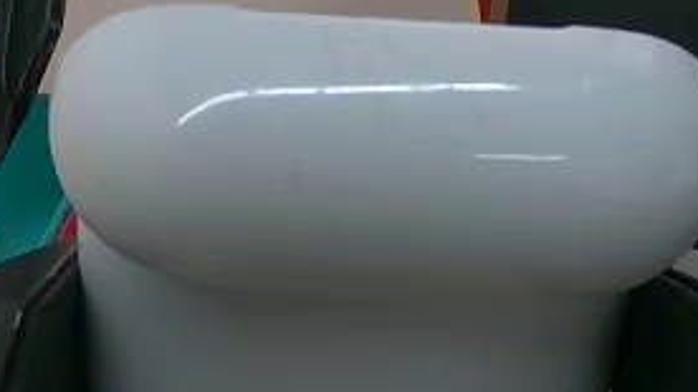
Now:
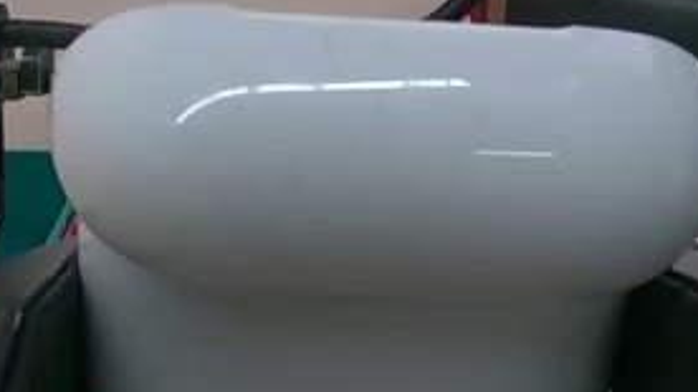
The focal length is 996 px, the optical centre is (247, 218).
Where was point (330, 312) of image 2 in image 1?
moved
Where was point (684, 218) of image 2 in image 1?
on the gripper
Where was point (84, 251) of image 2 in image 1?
on the gripper
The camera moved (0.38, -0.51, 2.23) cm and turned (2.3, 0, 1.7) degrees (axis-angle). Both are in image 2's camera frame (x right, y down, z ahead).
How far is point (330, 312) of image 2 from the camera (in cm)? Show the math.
In image 1: it moved, so can't triangulate
Depth by eye ~ 8.6 cm
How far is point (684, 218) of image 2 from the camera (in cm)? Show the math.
In image 1: it moves with the camera, so can't triangulate
Depth by eye ~ 7.6 cm
